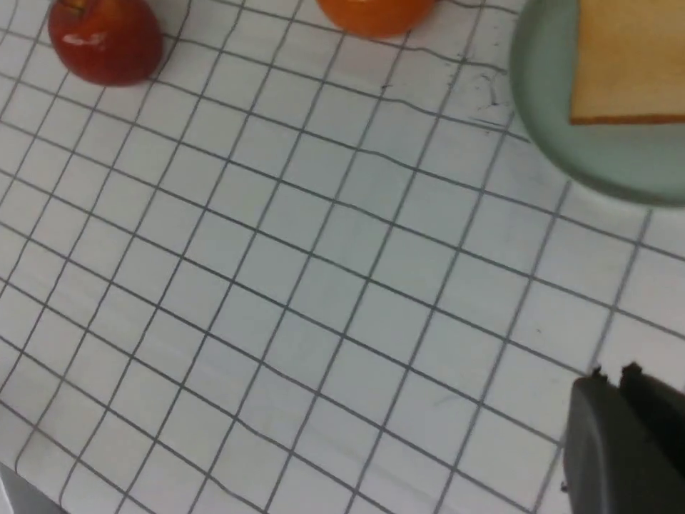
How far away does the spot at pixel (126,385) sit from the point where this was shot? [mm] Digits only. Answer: 484
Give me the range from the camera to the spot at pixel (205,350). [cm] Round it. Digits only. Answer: 47
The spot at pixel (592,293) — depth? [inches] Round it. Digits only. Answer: 15
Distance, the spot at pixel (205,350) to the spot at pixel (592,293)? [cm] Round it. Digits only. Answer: 26
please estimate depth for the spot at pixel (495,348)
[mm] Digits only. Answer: 389
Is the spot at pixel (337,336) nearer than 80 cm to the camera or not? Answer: Yes
